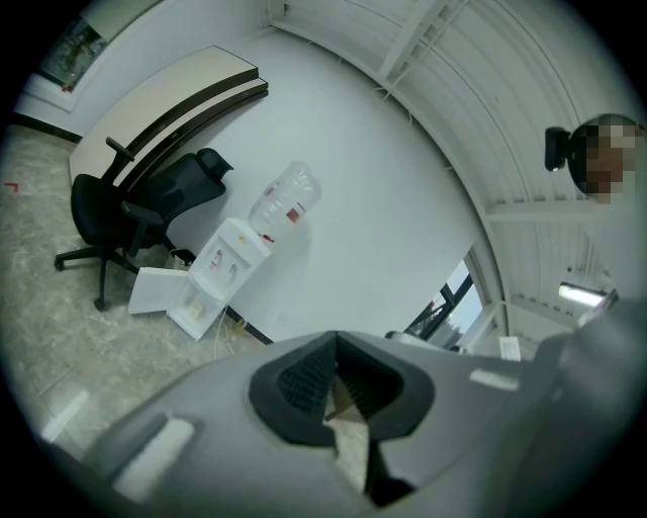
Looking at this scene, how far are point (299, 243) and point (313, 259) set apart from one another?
0.578 ft

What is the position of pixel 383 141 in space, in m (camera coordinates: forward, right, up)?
(1.217, 0.528, 1.135)

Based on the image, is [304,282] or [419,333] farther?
[419,333]

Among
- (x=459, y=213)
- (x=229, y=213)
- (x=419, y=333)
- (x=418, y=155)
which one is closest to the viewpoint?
(x=229, y=213)

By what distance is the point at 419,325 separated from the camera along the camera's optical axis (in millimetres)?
2074

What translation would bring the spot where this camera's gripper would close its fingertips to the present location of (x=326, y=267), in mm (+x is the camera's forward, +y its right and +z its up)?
(1161, -33, -27)

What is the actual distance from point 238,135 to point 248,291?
138.1cm

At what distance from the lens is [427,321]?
2082 mm

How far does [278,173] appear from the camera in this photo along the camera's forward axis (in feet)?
3.666

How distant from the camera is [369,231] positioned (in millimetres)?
1299

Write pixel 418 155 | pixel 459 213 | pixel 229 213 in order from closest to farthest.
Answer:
1. pixel 229 213
2. pixel 418 155
3. pixel 459 213

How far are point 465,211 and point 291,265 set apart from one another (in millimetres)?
2135

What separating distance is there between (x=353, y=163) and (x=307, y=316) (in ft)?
4.630

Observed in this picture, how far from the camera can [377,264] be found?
1.347 meters

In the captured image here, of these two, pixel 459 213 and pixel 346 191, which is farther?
pixel 459 213

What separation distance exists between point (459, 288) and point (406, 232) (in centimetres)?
175.1

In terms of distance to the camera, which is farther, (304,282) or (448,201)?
(448,201)

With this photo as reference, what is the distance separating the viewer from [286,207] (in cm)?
78.9

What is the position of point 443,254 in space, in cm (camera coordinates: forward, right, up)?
(148.5, 128.8, 4.1)

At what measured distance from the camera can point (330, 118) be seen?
110.8 cm

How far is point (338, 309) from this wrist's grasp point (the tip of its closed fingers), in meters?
1.293

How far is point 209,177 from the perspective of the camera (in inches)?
32.85

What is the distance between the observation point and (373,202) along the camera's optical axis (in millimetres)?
1275

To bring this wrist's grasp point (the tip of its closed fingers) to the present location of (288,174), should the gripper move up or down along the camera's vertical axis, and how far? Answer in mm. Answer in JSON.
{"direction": "up", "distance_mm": 514}

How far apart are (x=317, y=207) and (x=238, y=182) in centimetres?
70.5

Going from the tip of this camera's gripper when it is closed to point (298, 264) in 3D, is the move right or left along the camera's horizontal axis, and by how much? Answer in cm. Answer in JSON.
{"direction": "left", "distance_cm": 25.6}

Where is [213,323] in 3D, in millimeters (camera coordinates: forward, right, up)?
(971, -901, -511)
